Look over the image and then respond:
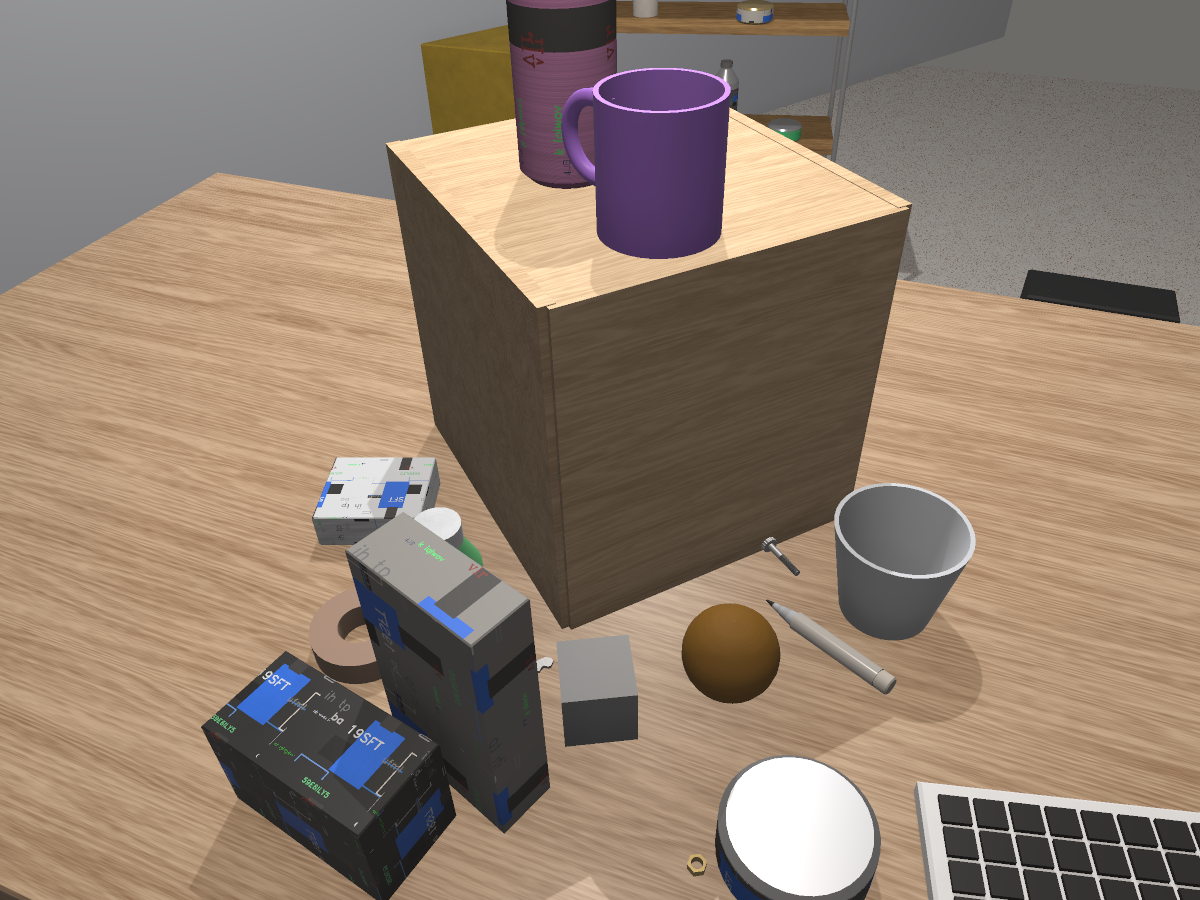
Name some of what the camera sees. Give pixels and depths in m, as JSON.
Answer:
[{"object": "box", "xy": [456, 663], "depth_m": 0.433}, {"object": "cup", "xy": [899, 545], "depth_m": 0.644}]

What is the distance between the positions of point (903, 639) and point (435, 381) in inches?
16.21

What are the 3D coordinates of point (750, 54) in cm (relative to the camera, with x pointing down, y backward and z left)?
(-165.0, -380.1, -62.8)

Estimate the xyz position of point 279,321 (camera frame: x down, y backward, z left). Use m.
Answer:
(-0.135, -0.958, 0.337)

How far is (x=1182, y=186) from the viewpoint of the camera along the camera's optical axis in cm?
332.8

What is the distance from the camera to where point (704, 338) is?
0.531 meters

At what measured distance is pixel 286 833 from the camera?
518mm

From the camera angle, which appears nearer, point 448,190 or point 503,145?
point 448,190

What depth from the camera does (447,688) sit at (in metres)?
0.459

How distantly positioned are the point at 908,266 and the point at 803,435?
2.503 m

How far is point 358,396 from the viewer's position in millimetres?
850

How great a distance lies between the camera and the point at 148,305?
0.991 meters

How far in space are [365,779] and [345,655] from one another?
0.141 metres

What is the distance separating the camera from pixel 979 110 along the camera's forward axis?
398.3 cm

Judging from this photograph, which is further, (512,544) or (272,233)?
(272,233)

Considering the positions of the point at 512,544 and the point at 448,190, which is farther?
the point at 512,544

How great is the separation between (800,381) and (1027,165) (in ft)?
11.318

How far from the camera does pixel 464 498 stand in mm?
737
